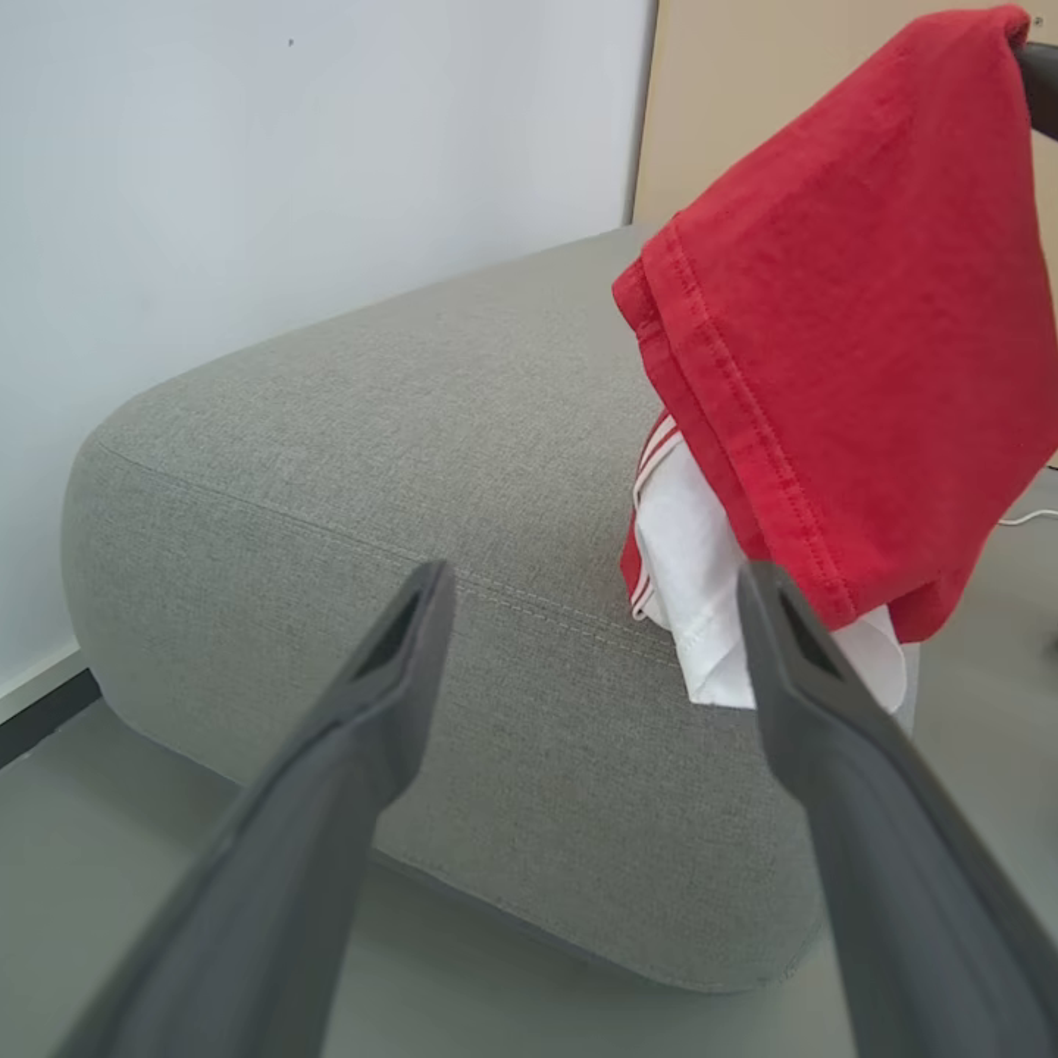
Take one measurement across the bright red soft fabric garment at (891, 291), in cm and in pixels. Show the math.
True size ≈ 14.0 cm
Edge pixels: (770, 140), (1037, 471)
Apparent size = √((1037 − 770)² + (471 − 140)²) = 425 px
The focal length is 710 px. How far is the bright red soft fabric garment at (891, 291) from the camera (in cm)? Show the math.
Distance = focal length × true size / apparent size = 710 × 14.0 / 425 = 23.4 cm
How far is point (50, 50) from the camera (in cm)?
46.1
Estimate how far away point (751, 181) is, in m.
0.23
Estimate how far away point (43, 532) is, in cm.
56.3
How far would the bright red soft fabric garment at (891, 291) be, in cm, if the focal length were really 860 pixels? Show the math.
Distance = focal length × true size / apparent size = 860 × 14.0 / 425 = 28.3 cm
